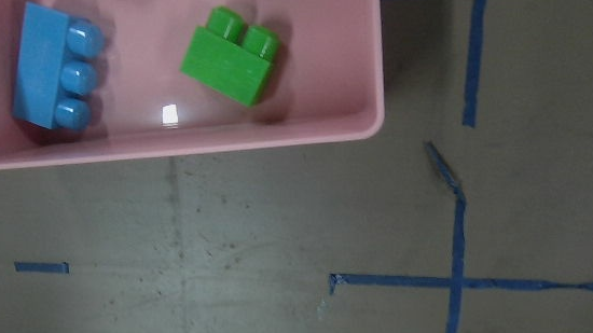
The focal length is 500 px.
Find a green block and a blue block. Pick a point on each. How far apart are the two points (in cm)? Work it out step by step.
Green block: at (234, 66), depth ≈ 38.5 cm
Blue block: at (57, 41), depth ≈ 40.4 cm
Difference across the image ≈ 14.7 cm
Depth difference = 40.4 - 38.5 = 1.9 cm
Distance = √(difference across the image² + depth difference²) = √(14.7² + 1.9²) = 14.8 cm
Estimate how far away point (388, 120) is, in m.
0.41
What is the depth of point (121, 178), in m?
0.46
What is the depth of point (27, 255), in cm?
50.5
